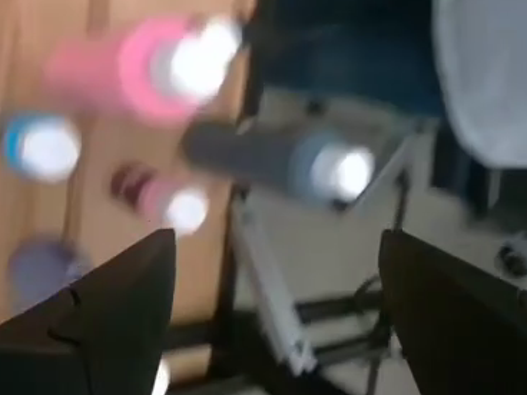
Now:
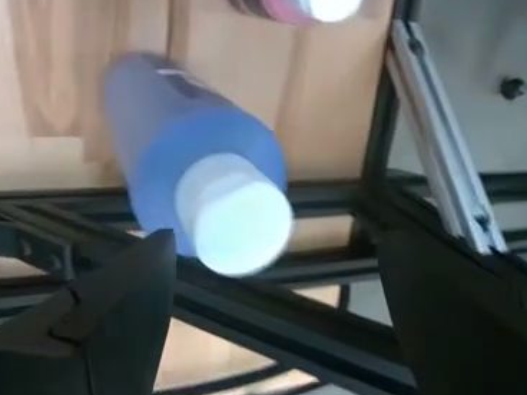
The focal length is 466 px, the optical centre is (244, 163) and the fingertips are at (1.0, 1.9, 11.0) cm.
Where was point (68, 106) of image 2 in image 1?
out of view
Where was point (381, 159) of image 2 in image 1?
[229, 302]
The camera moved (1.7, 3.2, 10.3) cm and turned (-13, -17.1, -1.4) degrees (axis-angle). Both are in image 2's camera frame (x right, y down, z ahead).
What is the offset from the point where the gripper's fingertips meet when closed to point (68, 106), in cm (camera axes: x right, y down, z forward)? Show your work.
In image 1: out of view, so can't triangulate
Estimated depth ≈ 24.9 cm
Right of the camera = (x - centre x) * depth / focal length = (68 - 244) * 24.9 / 466 = -9.4 cm
Down from the camera = (y - centre y) * depth / focal length = (106 - 163) * 24.9 / 466 = -3.0 cm
Offset = (right, down, depth) - fingertips = (-9.4, -3.0, 24.9) - (1.0, 1.9, 11.0) = (-10.4, -4.9, 13.9) cm
Between the fingers? no
